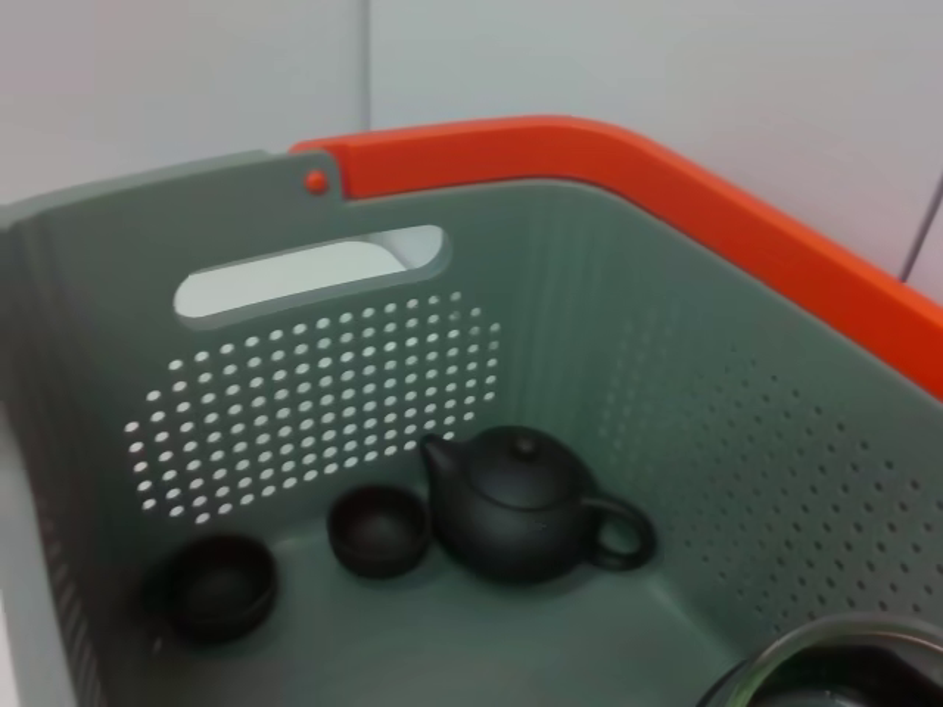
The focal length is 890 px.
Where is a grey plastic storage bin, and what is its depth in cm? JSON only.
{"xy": [741, 379], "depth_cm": 34.3}
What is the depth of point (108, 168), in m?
0.560
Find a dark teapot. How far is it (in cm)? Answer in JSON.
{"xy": [519, 507], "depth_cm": 40.0}
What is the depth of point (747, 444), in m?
0.347
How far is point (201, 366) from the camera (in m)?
0.353
